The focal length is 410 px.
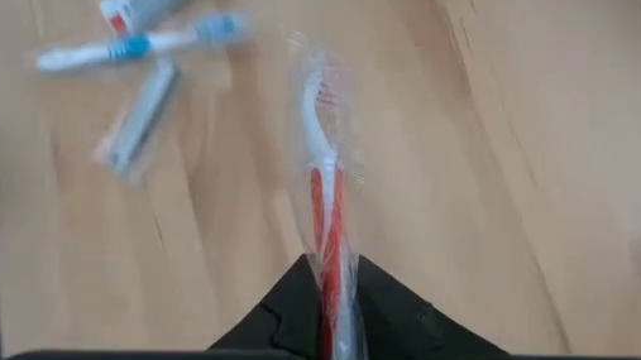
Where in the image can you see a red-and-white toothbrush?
(323,159)

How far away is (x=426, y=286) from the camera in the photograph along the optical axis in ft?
0.759

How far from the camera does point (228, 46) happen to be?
28.0cm

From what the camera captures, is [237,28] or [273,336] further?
[237,28]

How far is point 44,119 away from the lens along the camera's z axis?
0.285m

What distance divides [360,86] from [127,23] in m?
0.172

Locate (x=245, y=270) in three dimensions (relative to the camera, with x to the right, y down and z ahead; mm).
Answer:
(-45, 55, 244)

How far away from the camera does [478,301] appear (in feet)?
0.743

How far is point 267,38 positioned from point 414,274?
17.8 cm

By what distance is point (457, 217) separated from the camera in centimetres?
23.8

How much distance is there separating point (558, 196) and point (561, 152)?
2.6cm

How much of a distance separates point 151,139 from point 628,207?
0.940 ft

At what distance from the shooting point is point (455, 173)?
0.244m

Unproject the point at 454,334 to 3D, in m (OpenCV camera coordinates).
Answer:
(0.021, 0.024, 0.065)

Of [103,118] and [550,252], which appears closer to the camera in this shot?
[550,252]

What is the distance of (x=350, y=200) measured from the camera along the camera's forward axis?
24.7cm

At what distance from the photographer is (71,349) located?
245 millimetres

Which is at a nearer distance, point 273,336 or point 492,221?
point 273,336
